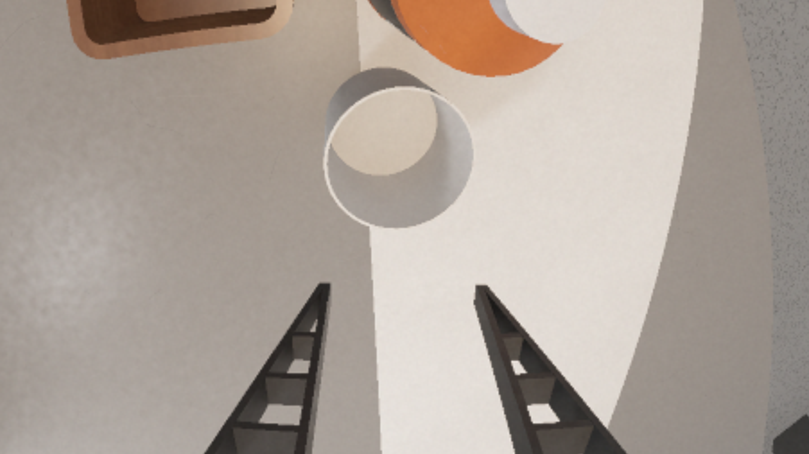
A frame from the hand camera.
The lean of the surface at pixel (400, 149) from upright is 90 deg.
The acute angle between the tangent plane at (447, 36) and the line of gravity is 36 deg.
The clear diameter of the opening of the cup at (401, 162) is 6.7 centimetres.
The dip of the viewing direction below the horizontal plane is 59 deg.
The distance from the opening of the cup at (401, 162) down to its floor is 5.7 centimetres.
